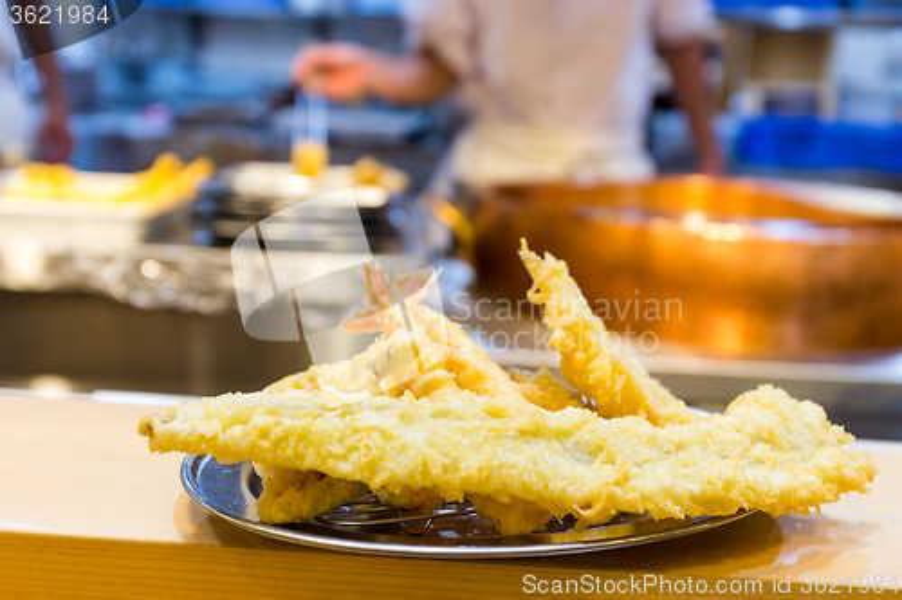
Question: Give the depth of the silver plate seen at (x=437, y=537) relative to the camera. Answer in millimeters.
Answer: 476 mm or so.

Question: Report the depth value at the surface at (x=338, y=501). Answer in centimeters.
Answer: That's 48.2 cm.

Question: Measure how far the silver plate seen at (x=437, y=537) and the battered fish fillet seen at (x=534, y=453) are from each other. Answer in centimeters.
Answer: Best guess: 4.7 cm.

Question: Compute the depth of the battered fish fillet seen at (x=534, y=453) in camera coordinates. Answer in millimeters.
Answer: Somewhere near 475 mm.

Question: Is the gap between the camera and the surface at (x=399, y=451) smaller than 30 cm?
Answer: no

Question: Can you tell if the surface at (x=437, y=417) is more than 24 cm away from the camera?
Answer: yes

